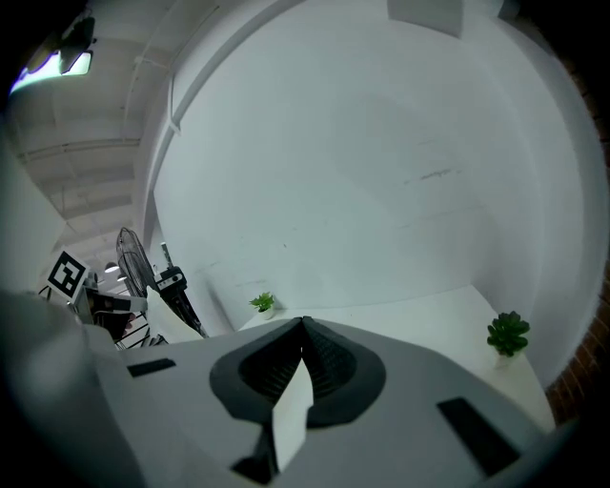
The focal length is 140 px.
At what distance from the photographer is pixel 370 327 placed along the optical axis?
12.13 inches

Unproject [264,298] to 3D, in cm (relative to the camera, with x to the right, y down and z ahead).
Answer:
(-15.4, 20.5, 52.4)

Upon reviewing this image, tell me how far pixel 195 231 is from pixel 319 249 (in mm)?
775

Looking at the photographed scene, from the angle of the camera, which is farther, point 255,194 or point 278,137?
point 255,194

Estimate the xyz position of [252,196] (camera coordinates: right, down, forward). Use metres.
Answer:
(-0.189, -0.175, 0.486)

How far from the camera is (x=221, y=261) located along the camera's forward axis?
68.2 cm

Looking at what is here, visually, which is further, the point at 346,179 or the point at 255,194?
the point at 255,194

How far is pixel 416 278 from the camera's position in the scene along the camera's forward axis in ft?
1.037

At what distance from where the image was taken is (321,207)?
0.388 meters

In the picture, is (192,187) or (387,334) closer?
(387,334)

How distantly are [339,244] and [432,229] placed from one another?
0.238 m

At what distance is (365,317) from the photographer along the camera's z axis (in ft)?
1.142

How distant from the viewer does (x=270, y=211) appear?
0.467 m

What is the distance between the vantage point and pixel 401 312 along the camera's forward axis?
306 mm

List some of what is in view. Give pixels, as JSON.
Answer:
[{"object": "thin plain white wipe sheet", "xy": [292, 416]}]

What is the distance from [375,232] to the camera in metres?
0.341

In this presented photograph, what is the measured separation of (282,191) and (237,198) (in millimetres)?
215

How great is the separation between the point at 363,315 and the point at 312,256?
0.226 metres
